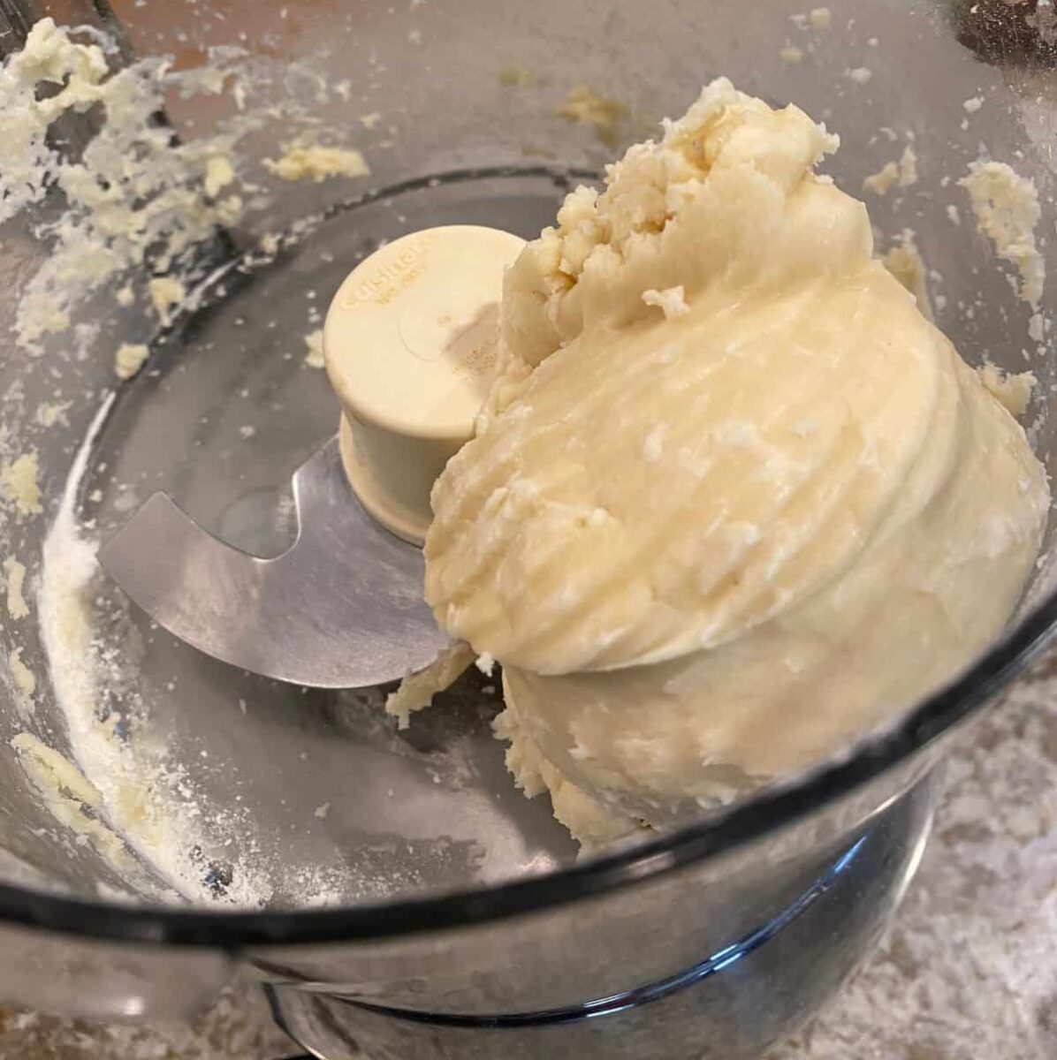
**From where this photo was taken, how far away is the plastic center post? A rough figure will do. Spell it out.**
thirty-seven centimetres

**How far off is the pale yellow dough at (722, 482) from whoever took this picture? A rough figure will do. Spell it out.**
twenty-eight centimetres

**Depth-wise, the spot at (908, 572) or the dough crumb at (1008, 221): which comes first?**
the spot at (908, 572)

